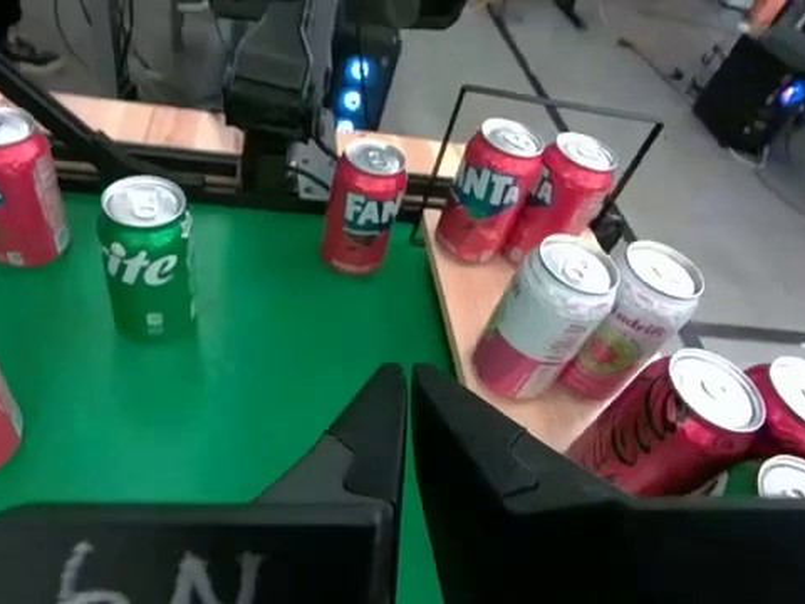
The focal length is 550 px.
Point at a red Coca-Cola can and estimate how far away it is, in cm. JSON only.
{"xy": [673, 433], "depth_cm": 29.1}
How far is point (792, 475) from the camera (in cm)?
26.5
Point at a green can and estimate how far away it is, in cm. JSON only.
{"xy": [143, 223], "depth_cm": 35.6}
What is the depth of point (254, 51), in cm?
48.0
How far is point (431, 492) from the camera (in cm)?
8.9
